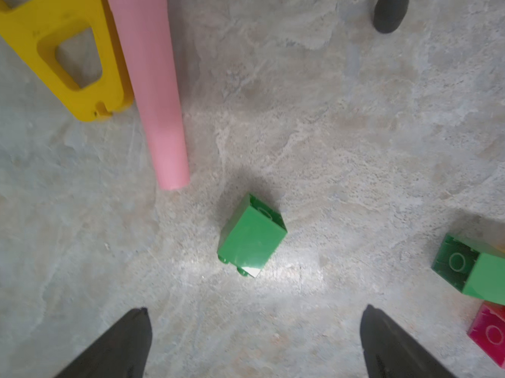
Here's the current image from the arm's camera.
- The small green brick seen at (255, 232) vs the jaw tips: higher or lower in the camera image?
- Higher
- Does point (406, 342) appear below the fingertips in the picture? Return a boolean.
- True
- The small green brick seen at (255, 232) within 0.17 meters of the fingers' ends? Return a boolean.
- True
